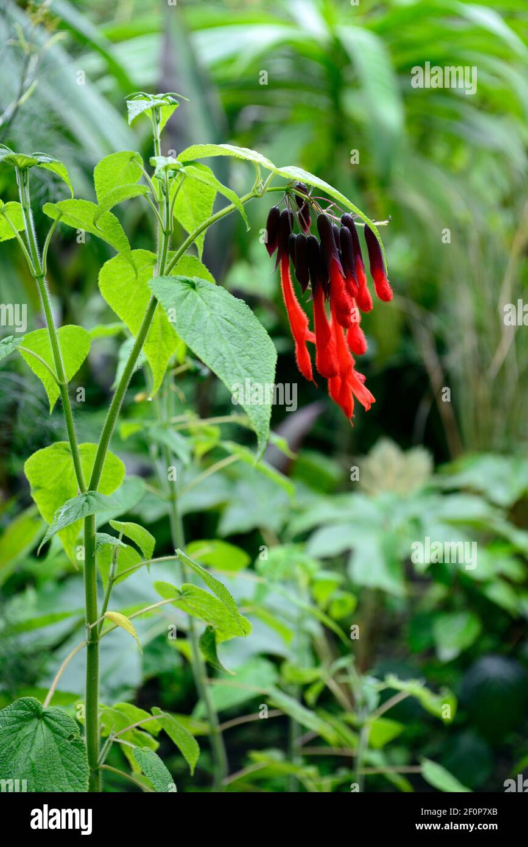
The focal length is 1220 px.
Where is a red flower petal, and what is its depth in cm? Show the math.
Location: (296, 321)
Edge pixels: (282, 256), (310, 381)
Size in pixels = √((310 − 282)² + (381 − 256)²) = 128 px
True size ≈ 6.6 cm
Distance from the camera = focal length × true size ÷ size in pixels = 1220 × 6.6 ÷ 128 = 62.9 cm
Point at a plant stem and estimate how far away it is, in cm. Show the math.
Location: (88, 521)
Edge pixels: (98, 786), (154, 120)
Size in pixels = √((154 − 98)² + (786 − 120)²) = 668 px
True size ≈ 34.4 cm
Distance from the camera = focal length × true size ÷ size in pixels = 1220 × 34.4 ÷ 668 = 62.8 cm
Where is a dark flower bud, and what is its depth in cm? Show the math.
Location: (377, 266)
Edge pixels: (365, 225), (386, 300)
Size in pixels = √((386 − 365)² + (300 − 225)²) = 78 px
True size ≈ 4.0 cm
Distance from the camera = focal length × true size ÷ size in pixels = 1220 × 4.0 ÷ 78 = 62.6 cm
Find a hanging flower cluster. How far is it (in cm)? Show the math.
Location: (327, 287)
Edge pixels: (303, 184), (352, 416)
Size in pixels = √((352 − 303)² + (416 − 184)²) = 237 px
True size ≈ 12.0 cm
Distance from the camera = focal length × true size ÷ size in pixels = 1220 × 12.0 ÷ 237 = 61.8 cm
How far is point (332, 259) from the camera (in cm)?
60.7
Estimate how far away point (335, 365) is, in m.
0.610
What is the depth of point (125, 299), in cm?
62.6
